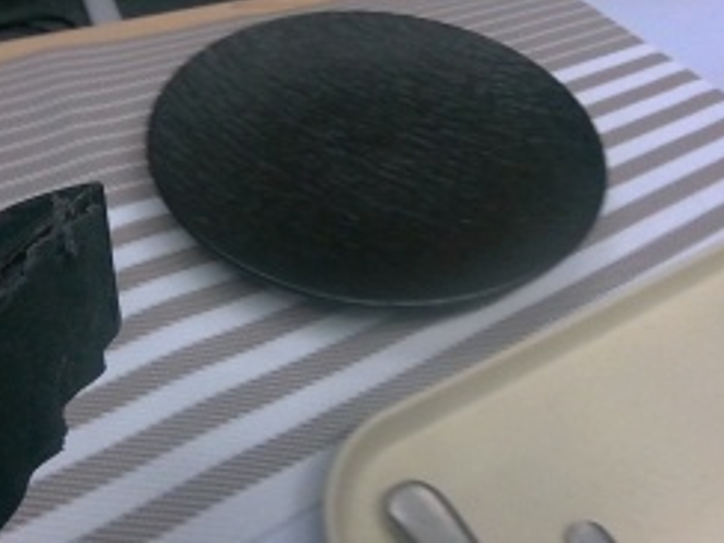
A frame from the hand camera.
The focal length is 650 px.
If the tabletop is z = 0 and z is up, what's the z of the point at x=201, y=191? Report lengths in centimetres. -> 1.7 cm
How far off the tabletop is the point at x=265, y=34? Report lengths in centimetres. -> 2.1 cm
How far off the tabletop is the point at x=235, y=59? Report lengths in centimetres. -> 1.9 cm
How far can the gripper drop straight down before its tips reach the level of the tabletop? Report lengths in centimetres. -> 12.3 cm
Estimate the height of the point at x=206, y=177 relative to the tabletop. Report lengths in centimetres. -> 1.5 cm
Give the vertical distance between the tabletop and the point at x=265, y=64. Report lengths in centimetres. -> 1.7 cm
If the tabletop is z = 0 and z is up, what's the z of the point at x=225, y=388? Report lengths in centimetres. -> 0.0 cm
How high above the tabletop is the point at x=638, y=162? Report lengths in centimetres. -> 0.0 cm
